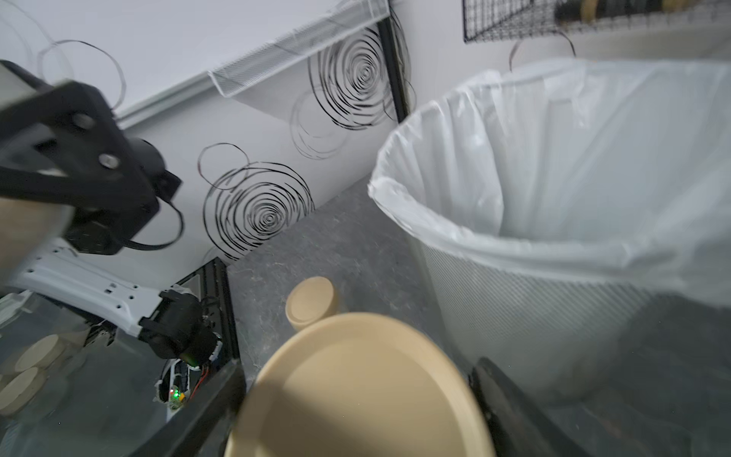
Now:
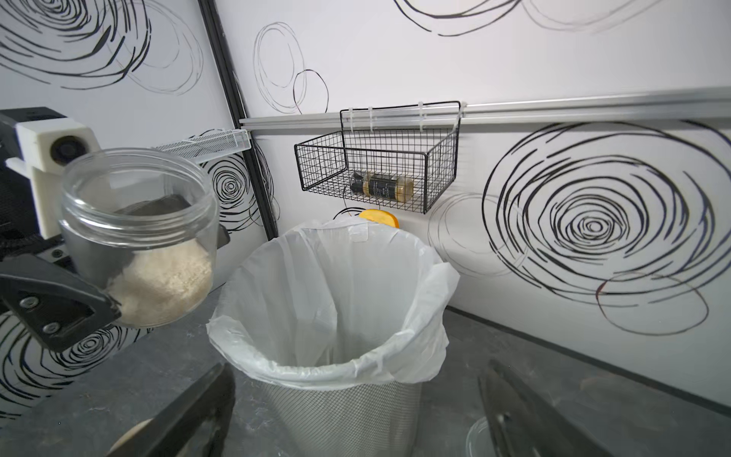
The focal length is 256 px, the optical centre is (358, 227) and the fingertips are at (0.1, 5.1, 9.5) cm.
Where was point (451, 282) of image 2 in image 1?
out of view
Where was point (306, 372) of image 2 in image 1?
[524, 247]
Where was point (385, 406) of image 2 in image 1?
[616, 322]
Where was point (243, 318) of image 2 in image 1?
[405, 185]
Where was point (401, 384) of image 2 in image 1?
[669, 300]
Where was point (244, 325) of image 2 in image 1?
[408, 191]
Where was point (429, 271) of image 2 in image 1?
out of view
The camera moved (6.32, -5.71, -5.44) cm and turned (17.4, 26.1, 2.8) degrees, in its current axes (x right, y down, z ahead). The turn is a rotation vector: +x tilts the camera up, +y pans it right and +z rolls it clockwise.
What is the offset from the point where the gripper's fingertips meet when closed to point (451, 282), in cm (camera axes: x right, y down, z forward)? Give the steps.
In image 1: out of view, so can't triangulate
Depth ≈ 27.5 cm
Right of the camera ≈ 10.1 cm
Down from the camera ≈ 5.5 cm
Offset = (right, down, depth) - fingertips = (10.1, 5.5, 27.5) - (0.1, 5.1, 9.5) = (10.0, 0.4, 18.0) cm
Would the fingertips close on that exact spot? no
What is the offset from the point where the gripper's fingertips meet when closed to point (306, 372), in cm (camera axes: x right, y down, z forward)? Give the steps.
In image 1: (524, 247)
Lens distortion: small
Without the rotation = (524, 247) rotated by (-17.4, -26.1, -2.8) degrees = (396, 316)
Parallax in x = 396 - 306 = 90 px
Pixels from centre = 396 - 358 = 38 px
Depth = (focal length × move right - pixels from centre × move ahead) / parallax = (256 × 6.32 - 38 × (-5.44)) / 90 = (1617.92 - (-206.72)) / 90 = 1824.64 / 90 = 20.3 cm
Right of the camera ≈ -4.1 cm
Down from the camera ≈ 10.7 cm
Offset = (right, down, depth) - fingertips = (-4.1, 10.7, 20.3) - (0.1, 5.1, 9.5) = (-4.2, 5.6, 10.8) cm
Would the fingertips close on that exact spot? no
